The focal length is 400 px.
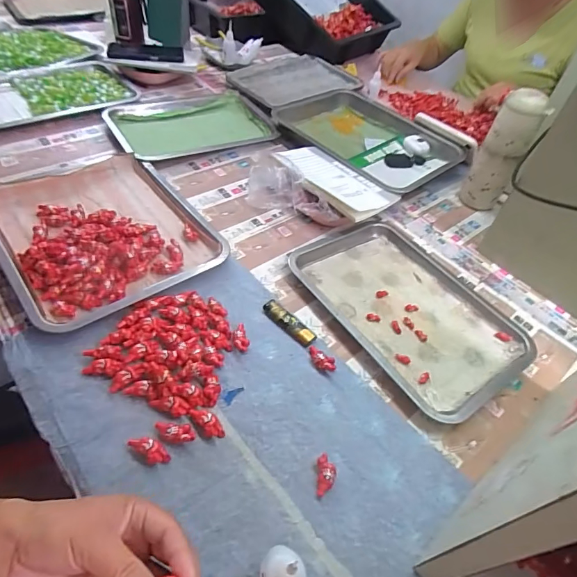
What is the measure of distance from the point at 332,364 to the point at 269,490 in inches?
6.10

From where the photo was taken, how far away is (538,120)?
627mm

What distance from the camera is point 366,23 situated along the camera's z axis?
3.858 ft

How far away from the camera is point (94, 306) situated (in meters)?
0.493

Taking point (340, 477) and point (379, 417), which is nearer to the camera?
point (340, 477)

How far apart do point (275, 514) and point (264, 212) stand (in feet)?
1.468

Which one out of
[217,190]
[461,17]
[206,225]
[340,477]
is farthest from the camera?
[461,17]

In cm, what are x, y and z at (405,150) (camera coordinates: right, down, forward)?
(24.3, -28.6, 83.1)

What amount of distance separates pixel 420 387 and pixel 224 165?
52.6 centimetres

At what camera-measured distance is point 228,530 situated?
36.1 centimetres

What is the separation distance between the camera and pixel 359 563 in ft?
1.169

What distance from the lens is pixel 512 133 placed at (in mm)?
649

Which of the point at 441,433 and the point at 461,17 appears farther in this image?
the point at 461,17

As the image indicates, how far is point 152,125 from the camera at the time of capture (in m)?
0.817

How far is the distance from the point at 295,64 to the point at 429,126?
1.443ft

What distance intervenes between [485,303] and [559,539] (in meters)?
0.414

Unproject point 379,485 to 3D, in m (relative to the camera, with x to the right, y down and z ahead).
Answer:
(0.091, 0.198, 0.403)

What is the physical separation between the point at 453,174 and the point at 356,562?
71.9cm

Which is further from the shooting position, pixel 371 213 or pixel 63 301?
pixel 371 213

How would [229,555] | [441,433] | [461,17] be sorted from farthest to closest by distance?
[461,17] → [441,433] → [229,555]

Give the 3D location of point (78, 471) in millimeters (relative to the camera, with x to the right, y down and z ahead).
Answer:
(-200, 175, 383)

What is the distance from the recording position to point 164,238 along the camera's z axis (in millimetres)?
591

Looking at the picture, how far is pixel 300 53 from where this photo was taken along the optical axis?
3.669 ft
